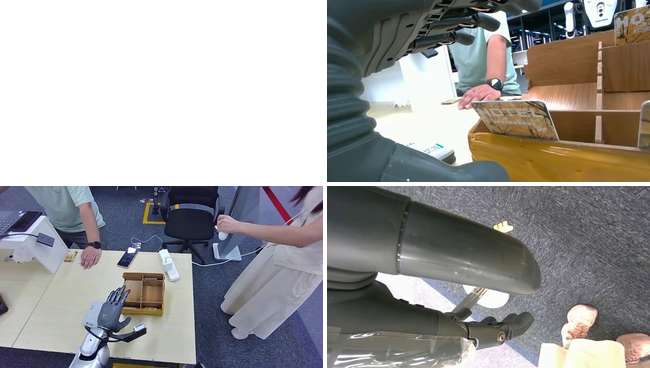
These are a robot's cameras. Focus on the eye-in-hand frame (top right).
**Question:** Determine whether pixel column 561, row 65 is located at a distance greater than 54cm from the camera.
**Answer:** No

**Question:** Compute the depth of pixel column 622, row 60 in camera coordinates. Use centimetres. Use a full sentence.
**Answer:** The distance from the camera to pixel column 622, row 60 is 16.8cm.

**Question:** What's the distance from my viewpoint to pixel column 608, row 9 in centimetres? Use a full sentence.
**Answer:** Looking through the camera, pixel column 608, row 9 is about 149.5cm away.

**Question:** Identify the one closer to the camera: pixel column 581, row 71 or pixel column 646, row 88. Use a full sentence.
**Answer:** Between pixel column 646, row 88 and pixel column 581, row 71, the nearer to the camera turns out to be pixel column 646, row 88.

